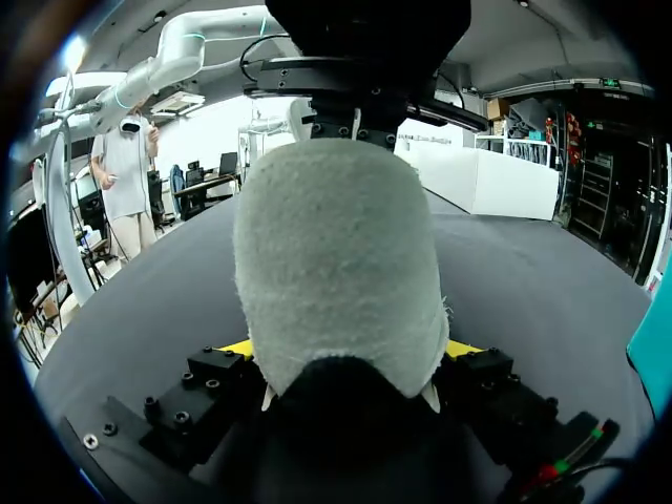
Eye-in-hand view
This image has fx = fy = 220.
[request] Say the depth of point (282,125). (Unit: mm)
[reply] 1540
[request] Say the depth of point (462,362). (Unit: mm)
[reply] 70
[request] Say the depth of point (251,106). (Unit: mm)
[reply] 1553
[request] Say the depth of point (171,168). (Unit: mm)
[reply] 1966
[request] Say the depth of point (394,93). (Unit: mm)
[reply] 81
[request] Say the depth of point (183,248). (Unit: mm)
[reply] 293
